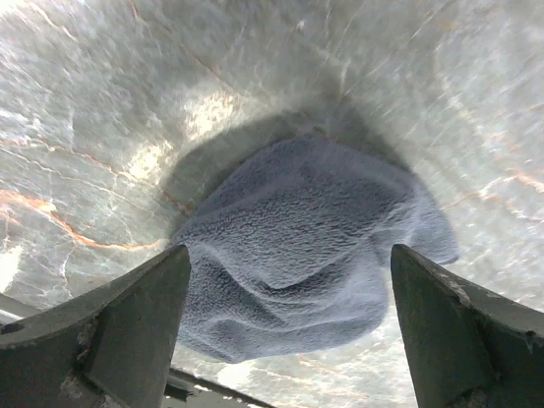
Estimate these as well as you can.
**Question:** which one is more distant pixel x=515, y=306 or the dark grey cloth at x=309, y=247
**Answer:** The dark grey cloth at x=309, y=247

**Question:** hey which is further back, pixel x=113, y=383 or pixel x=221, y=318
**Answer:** Pixel x=221, y=318

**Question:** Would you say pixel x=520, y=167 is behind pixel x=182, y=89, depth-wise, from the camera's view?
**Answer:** Yep

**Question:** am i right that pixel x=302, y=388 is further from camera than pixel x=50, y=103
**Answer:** Yep

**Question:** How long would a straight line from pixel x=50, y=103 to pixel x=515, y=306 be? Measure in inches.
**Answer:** About 6.4 inches

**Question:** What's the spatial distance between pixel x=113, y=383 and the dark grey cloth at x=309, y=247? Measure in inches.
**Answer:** About 3.7 inches

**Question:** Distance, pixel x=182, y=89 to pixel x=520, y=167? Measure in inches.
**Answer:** About 7.5 inches

